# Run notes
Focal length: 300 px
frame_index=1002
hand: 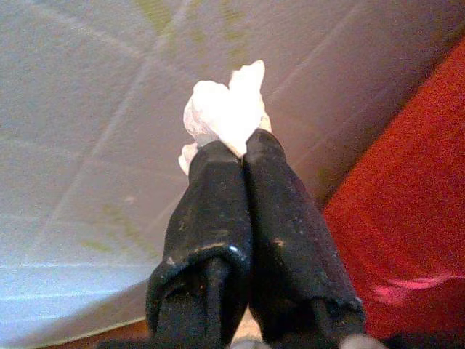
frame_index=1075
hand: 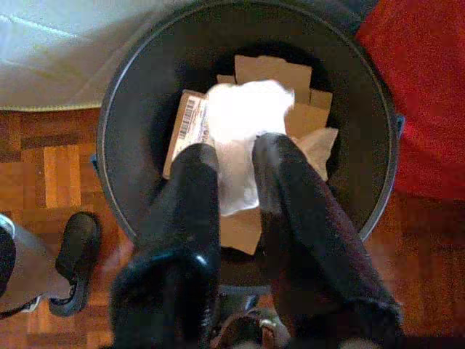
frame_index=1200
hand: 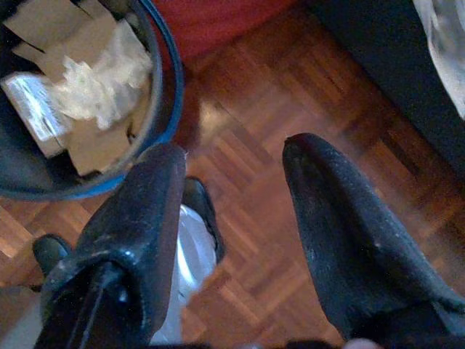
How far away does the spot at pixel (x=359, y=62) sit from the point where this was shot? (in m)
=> 0.565
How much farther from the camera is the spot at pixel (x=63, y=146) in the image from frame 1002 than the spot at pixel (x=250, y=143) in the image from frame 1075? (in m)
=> 0.098
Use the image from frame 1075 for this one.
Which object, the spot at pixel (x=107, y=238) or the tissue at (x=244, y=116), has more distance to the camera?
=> spot at pixel (x=107, y=238)
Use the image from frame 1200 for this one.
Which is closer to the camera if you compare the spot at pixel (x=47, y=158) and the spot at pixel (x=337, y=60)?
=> spot at pixel (x=47, y=158)
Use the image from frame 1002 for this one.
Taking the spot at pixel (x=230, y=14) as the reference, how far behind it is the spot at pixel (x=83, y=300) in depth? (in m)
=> 0.322
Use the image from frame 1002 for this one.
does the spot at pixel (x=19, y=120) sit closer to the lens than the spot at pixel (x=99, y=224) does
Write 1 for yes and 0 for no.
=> 1
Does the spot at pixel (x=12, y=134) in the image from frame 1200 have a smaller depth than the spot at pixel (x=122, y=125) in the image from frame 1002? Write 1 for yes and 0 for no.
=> 0
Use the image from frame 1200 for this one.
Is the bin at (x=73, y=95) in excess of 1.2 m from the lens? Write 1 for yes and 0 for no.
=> 0
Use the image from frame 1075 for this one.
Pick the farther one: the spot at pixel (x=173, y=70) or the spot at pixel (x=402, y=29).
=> spot at pixel (x=173, y=70)
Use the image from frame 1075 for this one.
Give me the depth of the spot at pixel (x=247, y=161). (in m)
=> 0.103
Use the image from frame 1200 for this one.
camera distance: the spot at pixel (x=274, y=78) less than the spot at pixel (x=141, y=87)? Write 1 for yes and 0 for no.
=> 0
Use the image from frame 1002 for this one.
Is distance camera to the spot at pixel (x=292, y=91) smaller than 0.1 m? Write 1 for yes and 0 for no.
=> 0
